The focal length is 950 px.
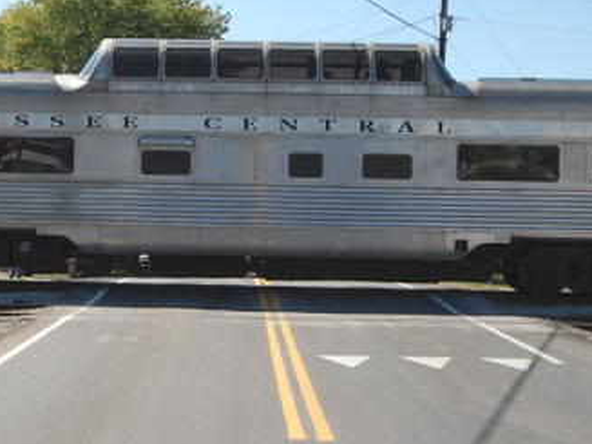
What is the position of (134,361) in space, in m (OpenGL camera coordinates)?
(-1.82, -1.58, -10.65)

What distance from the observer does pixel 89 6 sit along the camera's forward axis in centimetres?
5184

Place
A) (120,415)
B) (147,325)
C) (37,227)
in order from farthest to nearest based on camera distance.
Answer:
(37,227)
(147,325)
(120,415)

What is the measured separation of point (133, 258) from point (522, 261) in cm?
721

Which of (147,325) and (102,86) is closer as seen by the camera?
(147,325)

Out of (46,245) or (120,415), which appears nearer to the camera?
(120,415)

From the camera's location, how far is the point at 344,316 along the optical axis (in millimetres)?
15680

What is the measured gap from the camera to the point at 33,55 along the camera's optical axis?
5190 centimetres

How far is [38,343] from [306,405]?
4482 mm

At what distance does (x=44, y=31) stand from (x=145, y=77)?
37261mm

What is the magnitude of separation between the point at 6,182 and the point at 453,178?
807 centimetres

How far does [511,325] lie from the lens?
15238 mm

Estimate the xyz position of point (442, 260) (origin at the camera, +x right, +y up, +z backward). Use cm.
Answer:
(258, -67, -1755)

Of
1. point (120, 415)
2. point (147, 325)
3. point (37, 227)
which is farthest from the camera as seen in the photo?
point (37, 227)

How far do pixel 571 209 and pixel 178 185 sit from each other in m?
7.00

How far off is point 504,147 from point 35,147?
27.8 feet

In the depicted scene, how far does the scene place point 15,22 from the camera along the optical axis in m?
52.4

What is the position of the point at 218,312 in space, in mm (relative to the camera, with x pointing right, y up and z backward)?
(-1287, -1483, -15585)

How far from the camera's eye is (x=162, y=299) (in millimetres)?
17086

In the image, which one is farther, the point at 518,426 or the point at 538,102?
the point at 538,102

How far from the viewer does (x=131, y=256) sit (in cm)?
1738

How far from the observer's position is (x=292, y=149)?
17.2m

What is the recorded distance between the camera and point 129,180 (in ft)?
55.4
